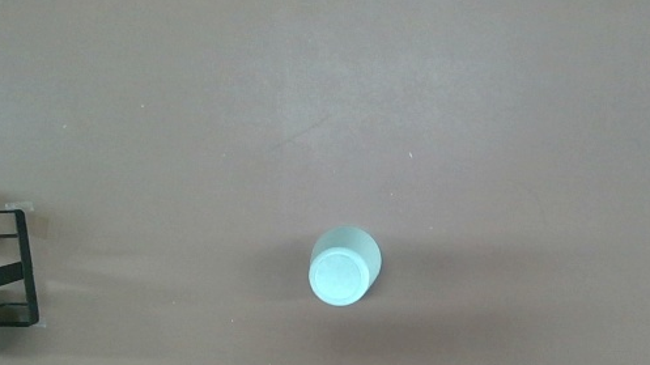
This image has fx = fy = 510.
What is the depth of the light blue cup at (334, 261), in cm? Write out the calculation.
True size ≈ 6.3 cm
Endpoints: (313, 251), (373, 281)
Size in the image = √((373 − 313)² + (281 − 251)²) = 67 px
Distance from the camera = focal length × true size ÷ size in the image = 510 × 6.3 ÷ 67 = 48.0 cm
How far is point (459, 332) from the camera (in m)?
0.565
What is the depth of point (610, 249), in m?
0.544
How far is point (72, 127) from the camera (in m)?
0.538
